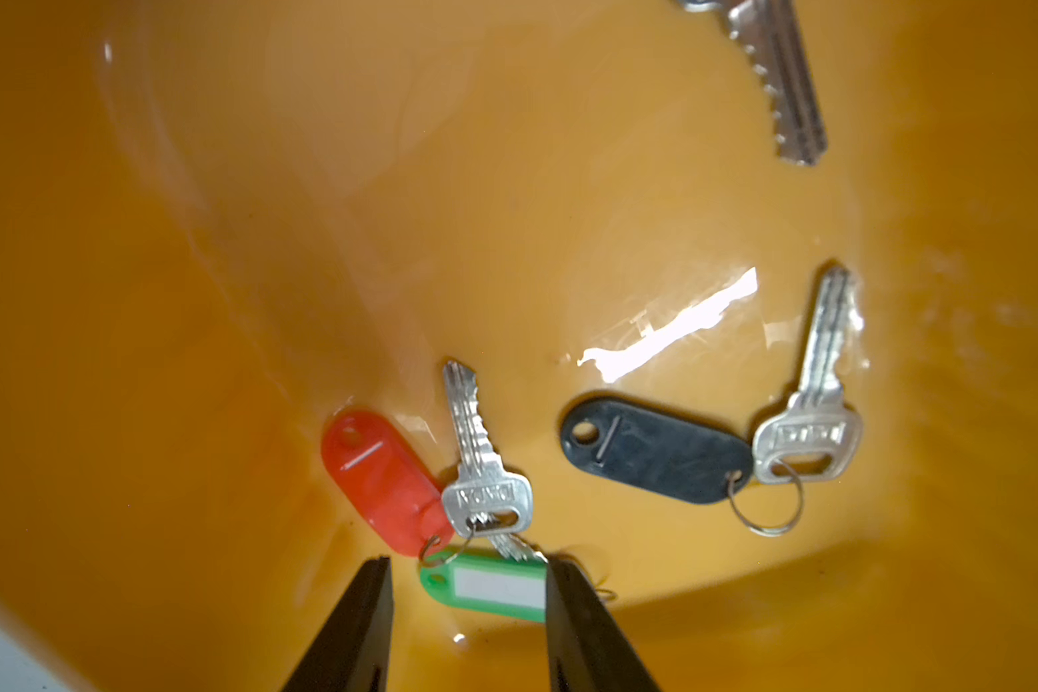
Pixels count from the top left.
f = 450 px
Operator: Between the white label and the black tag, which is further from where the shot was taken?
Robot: I think the white label.
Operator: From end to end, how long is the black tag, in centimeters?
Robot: It comes to about 5.0 cm.
